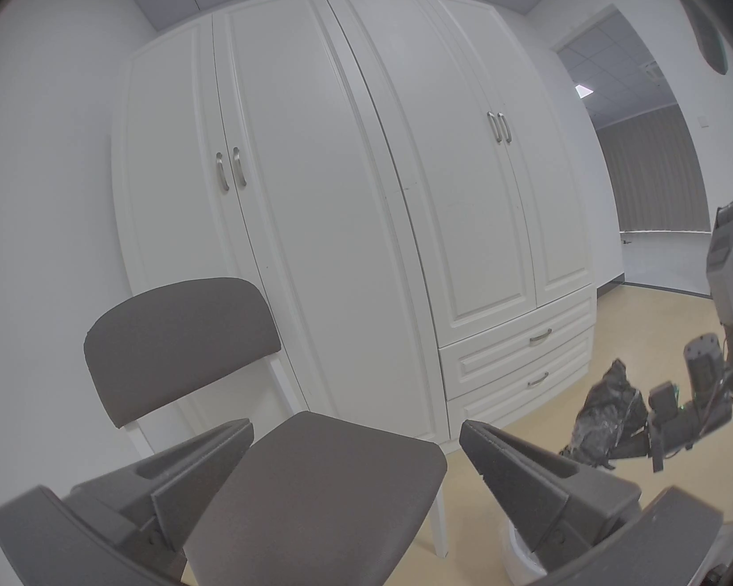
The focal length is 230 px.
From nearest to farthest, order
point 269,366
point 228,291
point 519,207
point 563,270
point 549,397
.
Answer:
point 228,291, point 269,366, point 519,207, point 563,270, point 549,397

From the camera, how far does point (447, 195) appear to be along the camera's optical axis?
23.11 inches

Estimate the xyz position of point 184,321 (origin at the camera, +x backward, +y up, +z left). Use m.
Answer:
(-0.353, -0.048, 0.339)

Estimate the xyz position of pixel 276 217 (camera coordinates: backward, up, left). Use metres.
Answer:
(-0.519, 0.184, 0.215)

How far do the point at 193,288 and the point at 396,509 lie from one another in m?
0.51

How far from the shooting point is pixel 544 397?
0.76 metres

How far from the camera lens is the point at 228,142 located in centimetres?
47.4

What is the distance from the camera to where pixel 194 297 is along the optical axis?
1.247 feet

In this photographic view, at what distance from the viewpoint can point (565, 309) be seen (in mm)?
705

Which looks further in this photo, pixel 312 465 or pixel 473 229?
pixel 473 229

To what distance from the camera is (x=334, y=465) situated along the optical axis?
0.31 m

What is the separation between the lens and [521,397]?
28.28 inches

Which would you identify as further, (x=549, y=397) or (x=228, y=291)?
(x=549, y=397)

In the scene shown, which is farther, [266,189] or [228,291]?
[266,189]

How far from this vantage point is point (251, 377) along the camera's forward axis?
0.54 metres

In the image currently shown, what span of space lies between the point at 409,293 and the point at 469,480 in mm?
640

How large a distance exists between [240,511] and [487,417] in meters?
0.79

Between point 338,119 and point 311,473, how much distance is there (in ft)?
2.54

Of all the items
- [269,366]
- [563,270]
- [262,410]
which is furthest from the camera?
[563,270]

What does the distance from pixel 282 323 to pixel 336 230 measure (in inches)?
10.47

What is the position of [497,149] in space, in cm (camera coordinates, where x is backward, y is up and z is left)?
(-59.9, 45.0, -40.8)

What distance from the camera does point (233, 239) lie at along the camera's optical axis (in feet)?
1.66

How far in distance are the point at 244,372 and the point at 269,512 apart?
1.234 feet
